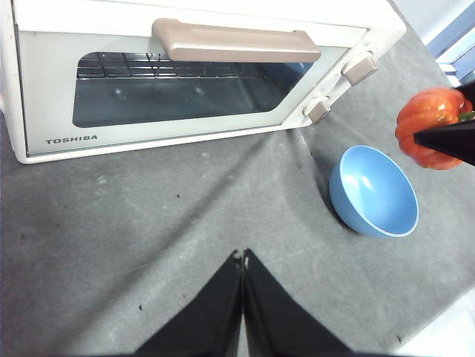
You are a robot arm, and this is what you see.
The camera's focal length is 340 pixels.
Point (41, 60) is 15.4 cm above the table.
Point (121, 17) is 19.2 cm above the table.
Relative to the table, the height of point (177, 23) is 19.5 cm.
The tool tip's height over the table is 22.4 cm.
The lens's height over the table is 33.9 cm.
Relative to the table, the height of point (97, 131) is 6.2 cm.
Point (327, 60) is 15.5 cm above the table.
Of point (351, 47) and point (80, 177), point (351, 47) is higher.
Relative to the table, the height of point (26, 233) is 0.0 cm.
